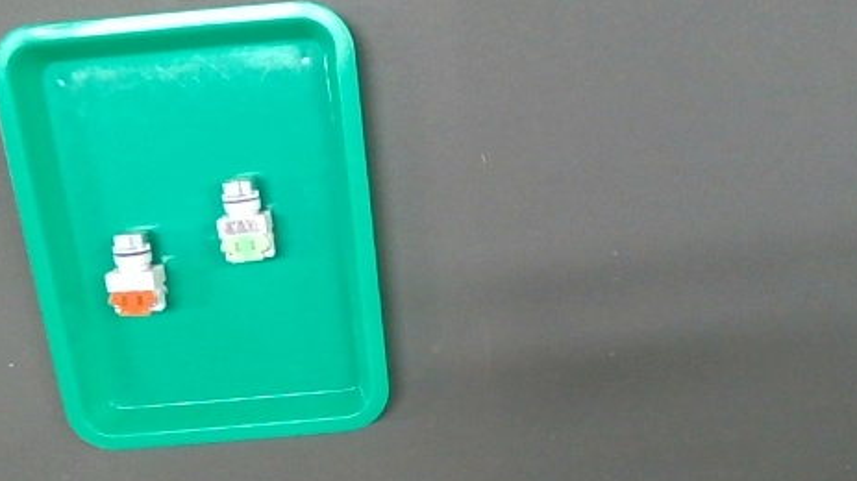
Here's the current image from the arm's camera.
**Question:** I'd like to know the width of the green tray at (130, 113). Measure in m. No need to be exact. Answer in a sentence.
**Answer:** I'd estimate 0.26 m.

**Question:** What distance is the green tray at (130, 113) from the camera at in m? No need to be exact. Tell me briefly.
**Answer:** Approximately 0.54 m.

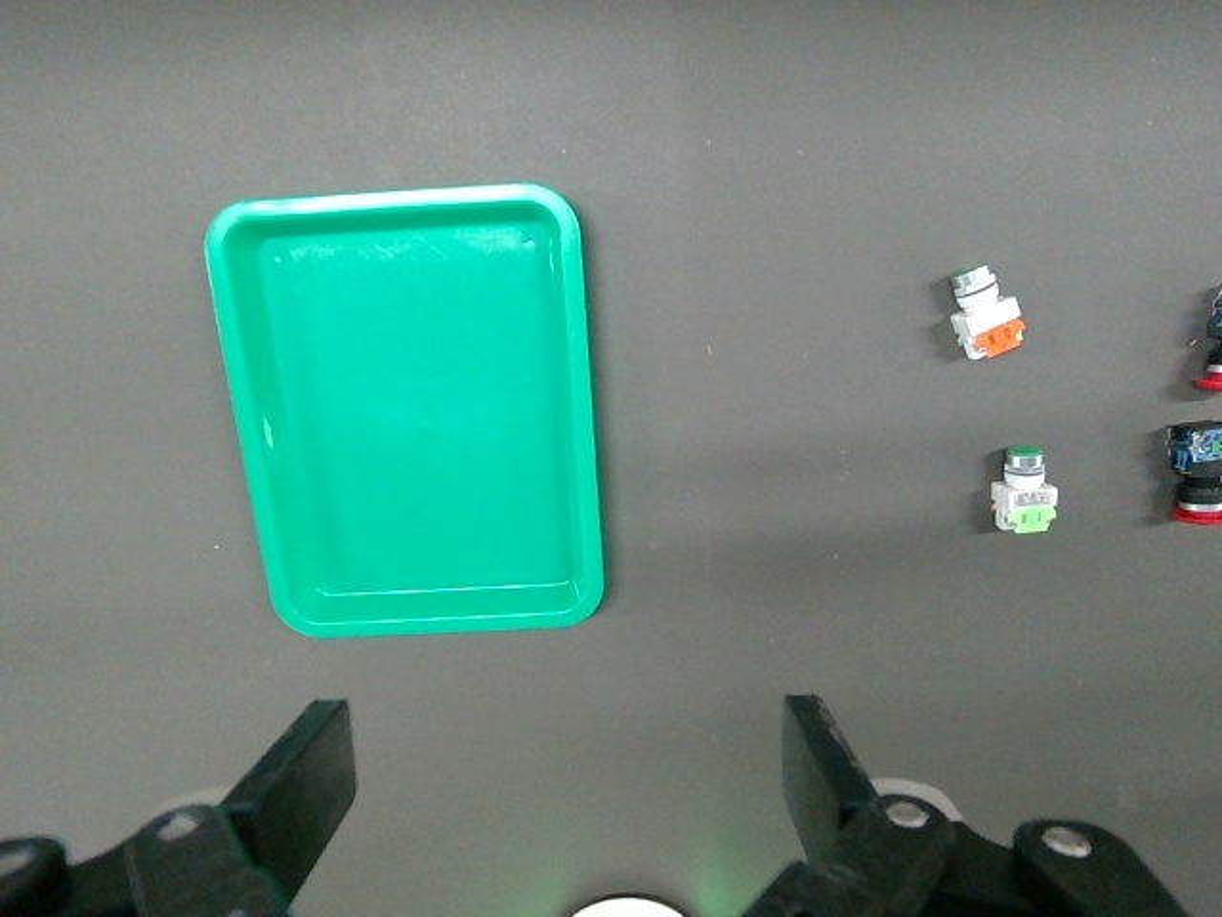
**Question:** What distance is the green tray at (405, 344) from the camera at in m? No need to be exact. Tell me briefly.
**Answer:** Approximately 0.55 m.

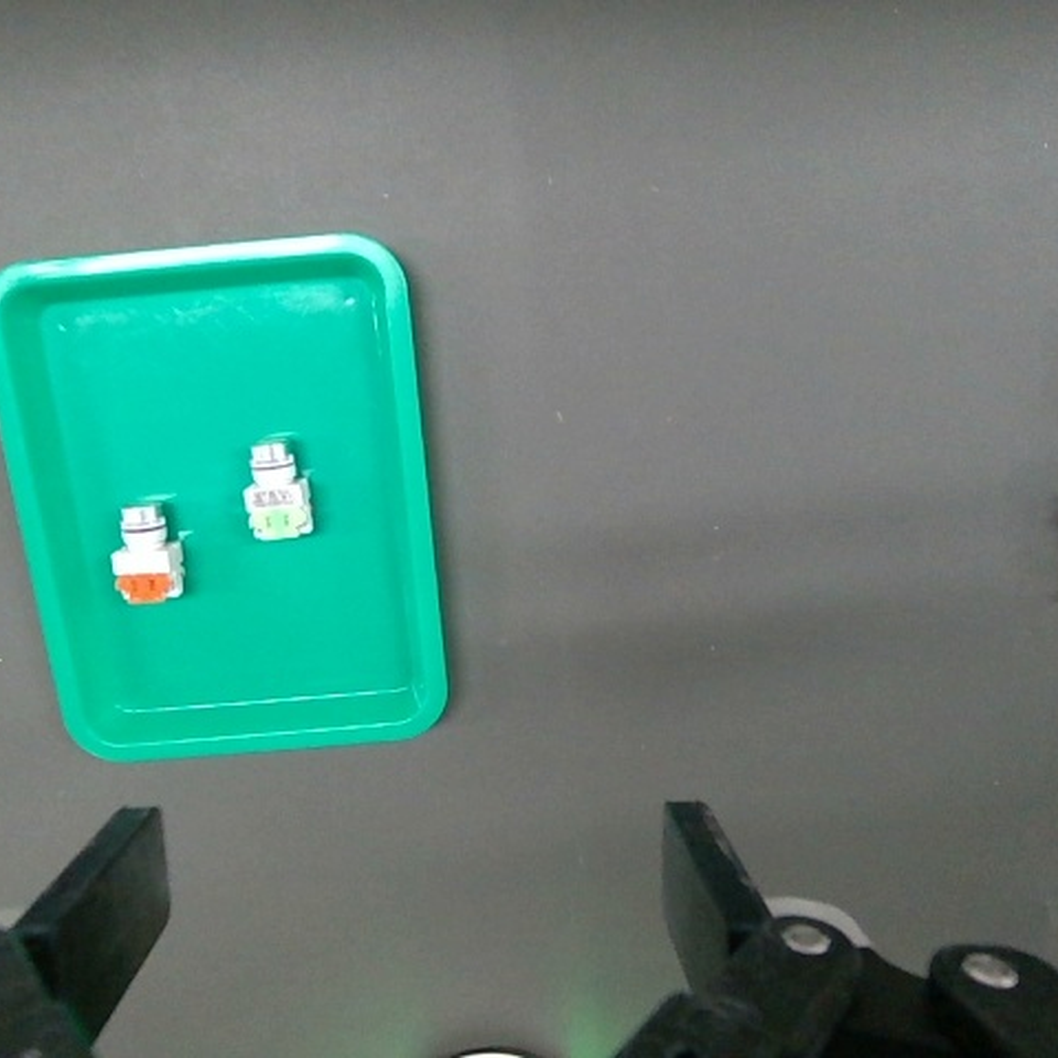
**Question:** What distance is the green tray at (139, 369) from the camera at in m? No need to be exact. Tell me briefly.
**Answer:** Approximately 0.55 m.

